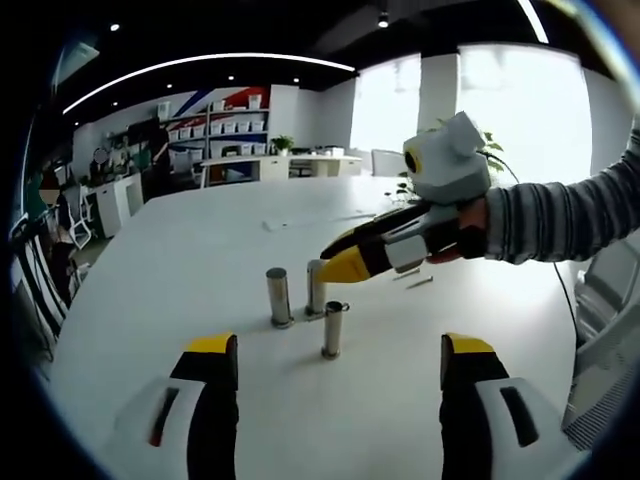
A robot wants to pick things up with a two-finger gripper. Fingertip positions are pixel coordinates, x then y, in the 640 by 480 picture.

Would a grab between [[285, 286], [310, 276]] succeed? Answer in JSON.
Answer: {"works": false, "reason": "finger_hits_object"}

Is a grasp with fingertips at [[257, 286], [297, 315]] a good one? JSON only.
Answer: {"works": true}

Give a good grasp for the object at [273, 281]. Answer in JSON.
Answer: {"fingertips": [[258, 299], [298, 296]]}

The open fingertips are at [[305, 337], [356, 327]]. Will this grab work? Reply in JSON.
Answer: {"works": true}

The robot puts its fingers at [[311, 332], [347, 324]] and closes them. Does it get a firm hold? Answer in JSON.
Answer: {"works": true}

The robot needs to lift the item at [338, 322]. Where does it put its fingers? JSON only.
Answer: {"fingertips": [[306, 327], [358, 333]]}

